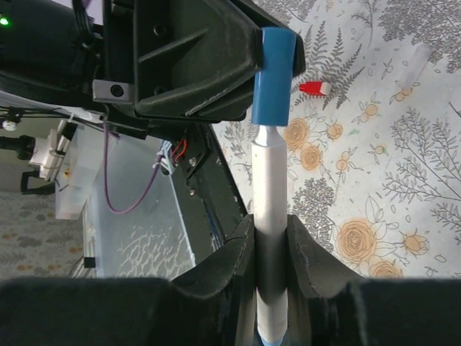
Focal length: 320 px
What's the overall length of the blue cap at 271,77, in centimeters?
It's about 3.0 cm long.
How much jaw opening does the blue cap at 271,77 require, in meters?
I'd put it at 0.012 m.
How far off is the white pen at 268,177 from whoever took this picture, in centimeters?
I'd estimate 11.2 cm.
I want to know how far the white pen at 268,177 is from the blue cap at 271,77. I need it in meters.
That's roughly 0.033 m.
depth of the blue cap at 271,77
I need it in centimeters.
That's 10.1 cm.
